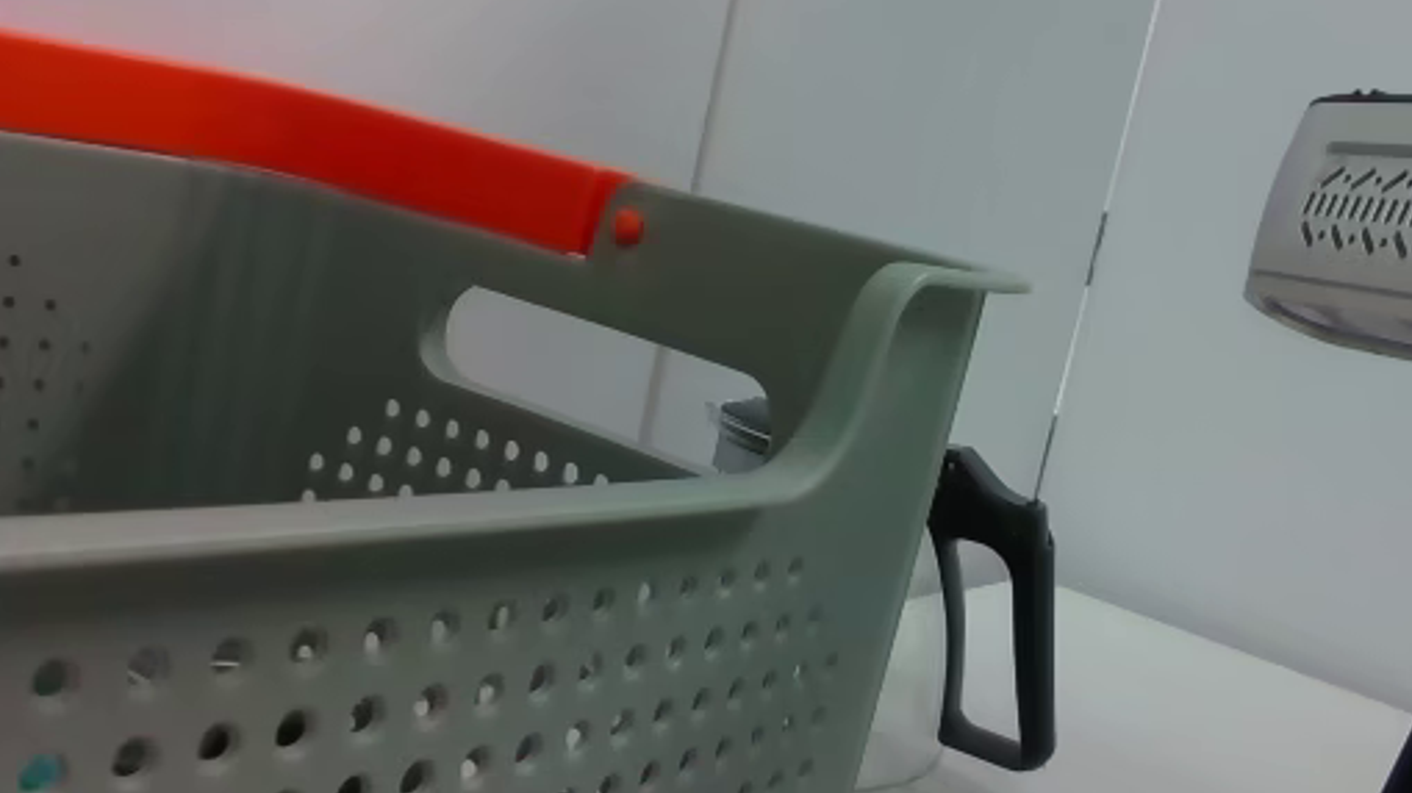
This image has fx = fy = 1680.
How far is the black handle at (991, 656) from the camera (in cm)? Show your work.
Actual size ≈ 10.1 cm
Opposite edges: (991, 472), (991, 763)
Apparent size = 763 - 472 = 291 px
Depth = focal length × actual size / apparent size = 1680 × 10.1 / 291 = 58.3 cm
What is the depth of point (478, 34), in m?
0.53
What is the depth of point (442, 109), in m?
0.52
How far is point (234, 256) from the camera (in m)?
0.45
